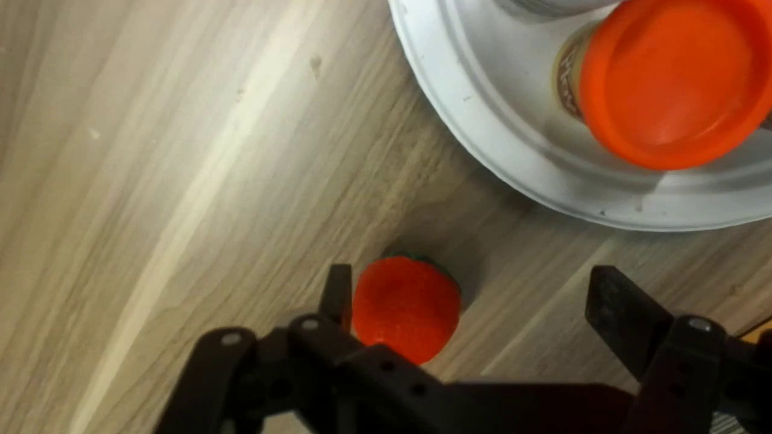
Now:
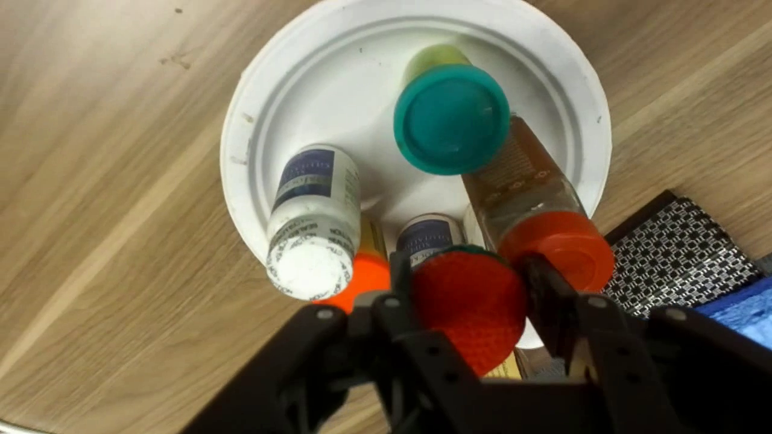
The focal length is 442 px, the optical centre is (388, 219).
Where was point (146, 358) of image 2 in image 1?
hidden
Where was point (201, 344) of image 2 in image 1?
hidden
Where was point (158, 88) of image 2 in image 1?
out of view
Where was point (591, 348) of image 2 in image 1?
on the gripper
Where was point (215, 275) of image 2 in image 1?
[365, 208]
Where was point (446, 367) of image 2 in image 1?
on the gripper
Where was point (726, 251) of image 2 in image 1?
out of view
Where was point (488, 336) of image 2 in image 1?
moved
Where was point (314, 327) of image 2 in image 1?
on the gripper
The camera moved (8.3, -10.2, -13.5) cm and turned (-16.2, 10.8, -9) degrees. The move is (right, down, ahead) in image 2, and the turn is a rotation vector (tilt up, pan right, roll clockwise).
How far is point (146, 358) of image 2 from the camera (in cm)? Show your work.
Match in image 1: hidden, so can't triangulate
Estimated depth ≈ 36.6 cm
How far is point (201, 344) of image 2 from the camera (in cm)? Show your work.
Match in image 1: hidden, so can't triangulate
Estimated depth ≈ 35.8 cm
